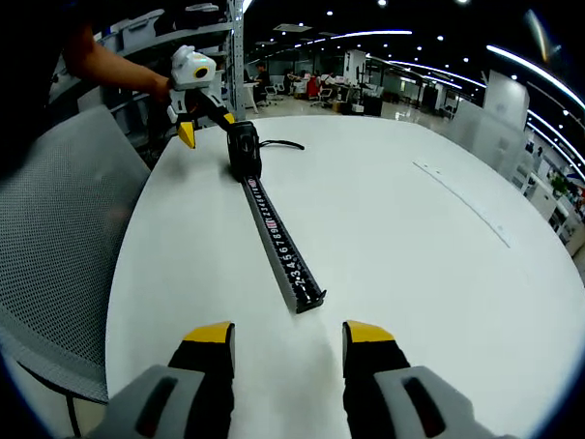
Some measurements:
Q: Judging by depth only, is point (344, 214) nearer to the viewer than point (300, 147)? Answer yes or no.
A: yes
Q: Judging by depth only, is point (271, 154) nearer to the viewer than point (312, 388)? Answer yes or no.
A: no
Q: Judging by depth only, is point (124, 203) nearer to the viewer than point (196, 324)? Answer yes or no.
A: no
Q: Estimate how far from the lens point (340, 95) is. Don't use digits.
A: four hundred eighteen centimetres
